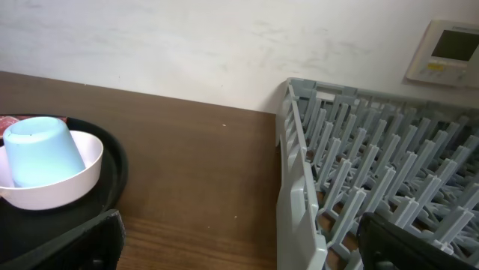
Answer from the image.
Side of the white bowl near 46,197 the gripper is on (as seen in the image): right
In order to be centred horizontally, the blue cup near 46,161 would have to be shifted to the right.
